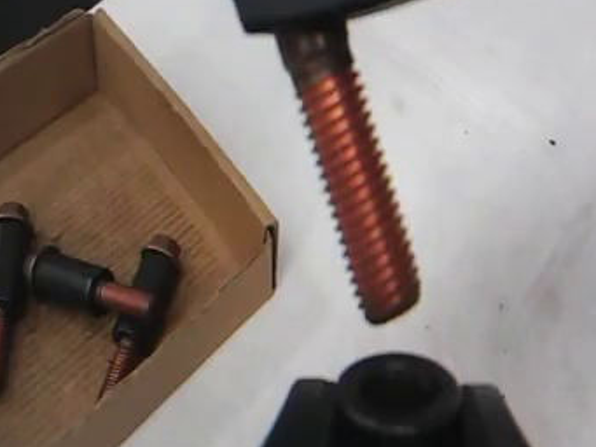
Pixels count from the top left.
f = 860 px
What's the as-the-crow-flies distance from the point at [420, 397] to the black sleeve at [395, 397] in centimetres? Just about 0.3cm.
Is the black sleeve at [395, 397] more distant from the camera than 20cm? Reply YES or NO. NO
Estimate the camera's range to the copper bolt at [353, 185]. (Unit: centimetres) It's 10.3cm away.
